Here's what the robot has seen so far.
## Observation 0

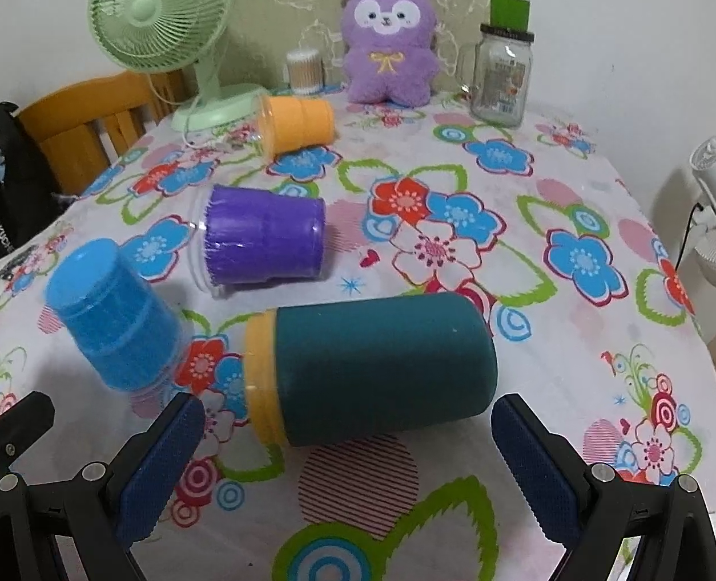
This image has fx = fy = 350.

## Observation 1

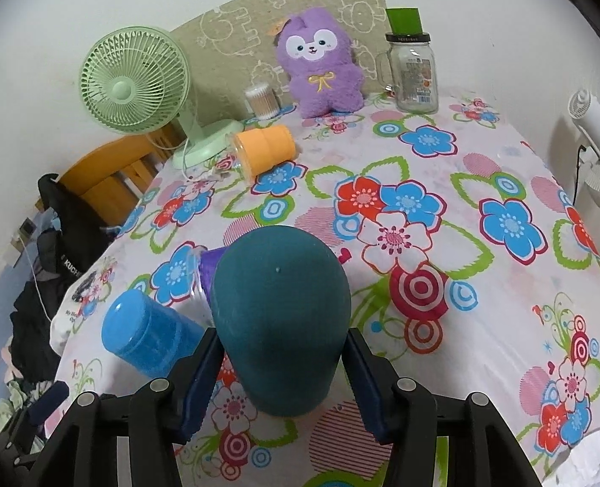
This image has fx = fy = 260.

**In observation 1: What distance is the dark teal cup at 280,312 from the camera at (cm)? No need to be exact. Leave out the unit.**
8

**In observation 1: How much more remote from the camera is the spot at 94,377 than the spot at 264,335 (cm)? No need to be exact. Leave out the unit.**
14

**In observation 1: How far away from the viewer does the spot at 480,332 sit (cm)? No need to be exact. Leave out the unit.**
15

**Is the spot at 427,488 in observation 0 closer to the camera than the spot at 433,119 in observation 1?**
Yes.

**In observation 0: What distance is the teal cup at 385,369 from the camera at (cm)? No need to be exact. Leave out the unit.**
14

